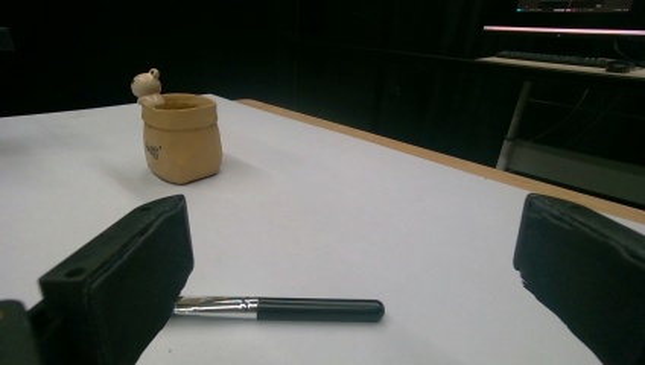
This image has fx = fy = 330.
Is the pot @ 181,137 nearer than 14 centimetres to the camera or not? Yes or no?
No.

Work out how far point 253,177 is from the camera's viewpoint. Measure in cm.
36.8 centimetres.

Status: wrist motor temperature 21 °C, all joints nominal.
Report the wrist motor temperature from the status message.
21 °C

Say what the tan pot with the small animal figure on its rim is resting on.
The tan pot is on the white tabletop.

Which is nearer to the camera, would you say: point 335,306 or point 326,105?
Point 335,306.

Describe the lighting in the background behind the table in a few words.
Very dark and dimly lit

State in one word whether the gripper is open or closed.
Open

